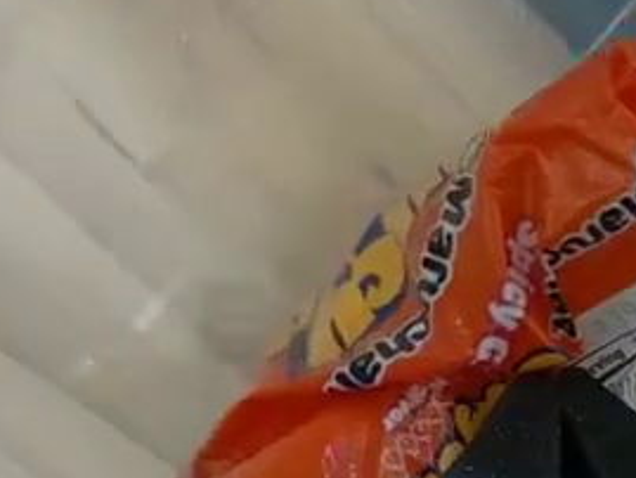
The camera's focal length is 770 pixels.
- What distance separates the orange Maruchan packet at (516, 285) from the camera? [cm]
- 11.2 centimeters
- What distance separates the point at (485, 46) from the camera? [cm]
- 22.1 centimeters
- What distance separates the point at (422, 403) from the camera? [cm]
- 11.4 centimeters
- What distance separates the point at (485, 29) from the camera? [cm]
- 22.1 centimeters
